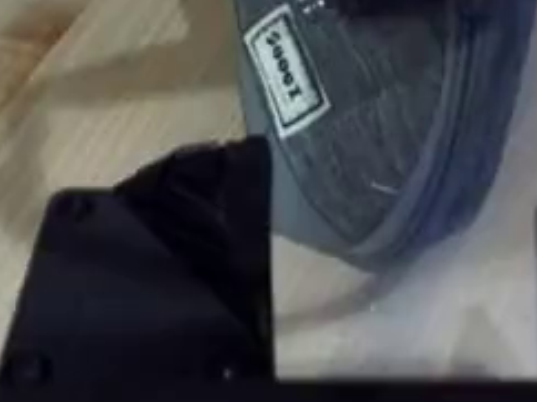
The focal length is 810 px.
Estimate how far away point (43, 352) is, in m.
0.123
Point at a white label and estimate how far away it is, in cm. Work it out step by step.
Pixel: (287, 67)
Endpoints: (263, 19), (306, 124)
Apparent span = sqrt((306 - 263)^2 + (124 - 19)^2) = 113 px
True span: about 3.6 cm
Distance = focal length * true span / apparent span = 810 * 3.6 / 113 = 25.8 cm
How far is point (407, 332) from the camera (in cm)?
26.2
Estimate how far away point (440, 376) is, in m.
0.257
